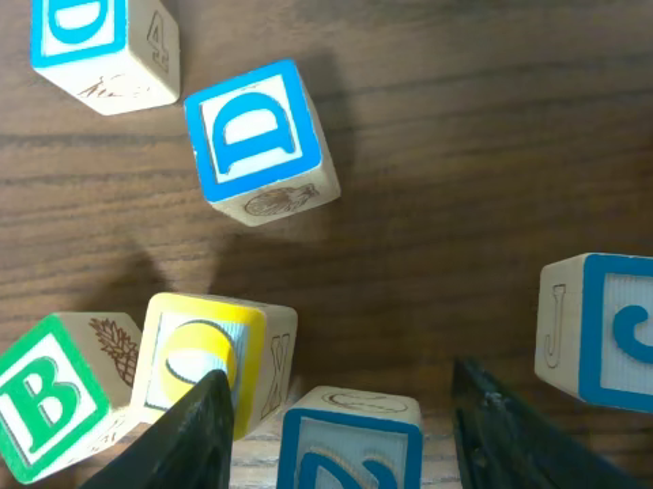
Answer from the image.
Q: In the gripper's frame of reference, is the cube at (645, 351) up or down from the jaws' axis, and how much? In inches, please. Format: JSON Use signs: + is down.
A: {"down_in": -0.7}
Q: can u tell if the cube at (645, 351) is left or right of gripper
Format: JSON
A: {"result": "right"}
